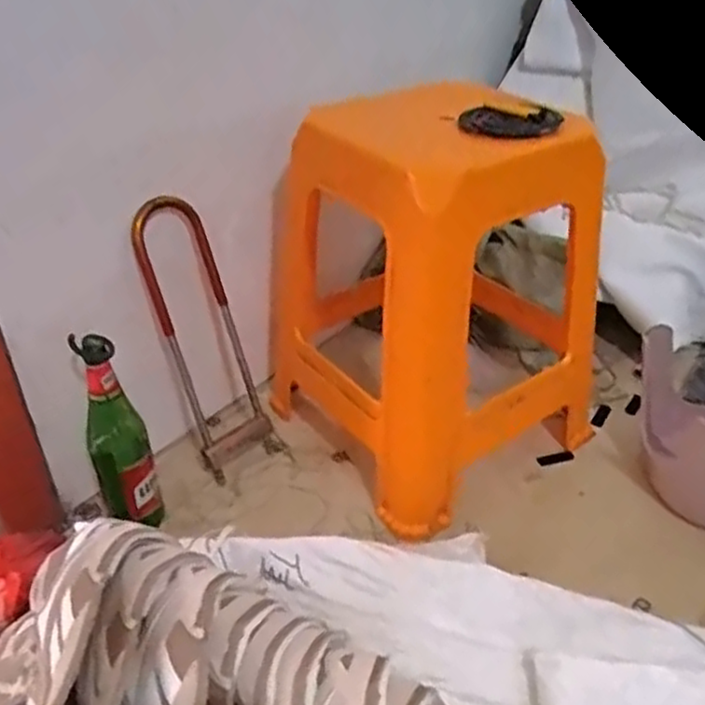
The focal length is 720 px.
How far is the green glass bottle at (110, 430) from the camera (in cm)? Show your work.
Opposite edges: (92, 334), (138, 522)
Real size ≈ 23.5 cm
Size in the image = √((138 − 92)² + (522 − 334)²) = 194 px
Depth = focal length × real size / size in the image = 720 × 23.5 / 194 = 87.2 cm
